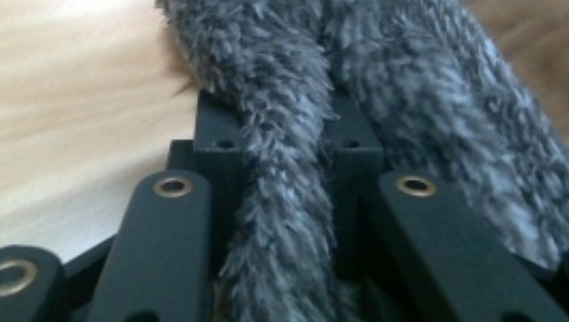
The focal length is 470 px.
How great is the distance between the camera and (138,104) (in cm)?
20.6

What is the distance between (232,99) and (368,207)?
0.117 feet

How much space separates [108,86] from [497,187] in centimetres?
16.9

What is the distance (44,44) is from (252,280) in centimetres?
18.7

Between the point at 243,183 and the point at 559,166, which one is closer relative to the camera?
the point at 243,183

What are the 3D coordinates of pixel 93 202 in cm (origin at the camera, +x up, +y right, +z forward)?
(-1.7, -7.6, 18.1)

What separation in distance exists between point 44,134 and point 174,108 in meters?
0.06

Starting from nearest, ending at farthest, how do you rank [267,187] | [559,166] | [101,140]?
[267,187], [559,166], [101,140]

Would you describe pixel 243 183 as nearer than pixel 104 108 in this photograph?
Yes

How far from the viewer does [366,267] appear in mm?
84

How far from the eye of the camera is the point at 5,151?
0.18 meters

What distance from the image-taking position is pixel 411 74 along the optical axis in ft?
0.34

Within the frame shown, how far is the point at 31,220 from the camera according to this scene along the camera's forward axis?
0.17 meters

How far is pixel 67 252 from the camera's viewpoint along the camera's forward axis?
0.558 ft

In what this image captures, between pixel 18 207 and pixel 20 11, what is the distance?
10.5 cm

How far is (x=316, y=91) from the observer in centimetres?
9.4

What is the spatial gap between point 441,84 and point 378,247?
1.62 inches

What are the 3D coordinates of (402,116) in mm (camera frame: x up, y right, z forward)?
(10, 25, 103)

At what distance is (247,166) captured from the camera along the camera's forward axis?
0.09 meters

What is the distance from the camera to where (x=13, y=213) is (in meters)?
0.17

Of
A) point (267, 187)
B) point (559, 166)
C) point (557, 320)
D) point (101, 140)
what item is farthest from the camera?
point (101, 140)

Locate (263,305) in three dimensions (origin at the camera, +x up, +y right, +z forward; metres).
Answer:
(-0.023, -0.004, 0.076)

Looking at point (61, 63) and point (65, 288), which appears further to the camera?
point (61, 63)
